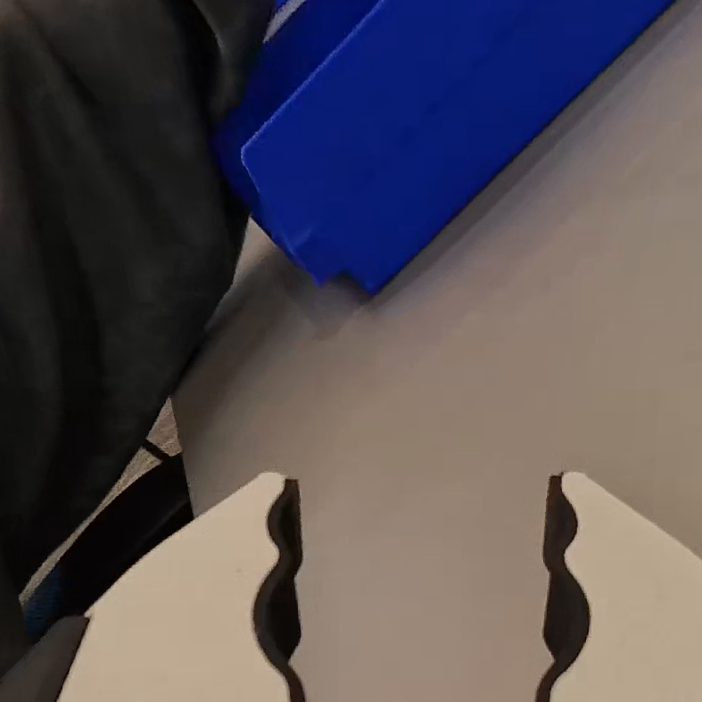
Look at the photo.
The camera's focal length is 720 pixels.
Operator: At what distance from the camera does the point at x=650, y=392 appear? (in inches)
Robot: It's roughly 9.2 in from the lens.
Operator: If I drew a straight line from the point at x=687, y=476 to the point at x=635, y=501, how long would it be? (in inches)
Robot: Roughly 0.7 in in a straight line.
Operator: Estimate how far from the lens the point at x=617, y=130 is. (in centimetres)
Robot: Approximately 37.5 cm.
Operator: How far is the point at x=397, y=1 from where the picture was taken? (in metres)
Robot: The camera is 0.381 m from the point at x=397, y=1.
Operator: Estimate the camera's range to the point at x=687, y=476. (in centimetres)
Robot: Somewhere near 20.0 cm.
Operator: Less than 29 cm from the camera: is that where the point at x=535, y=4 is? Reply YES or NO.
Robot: NO
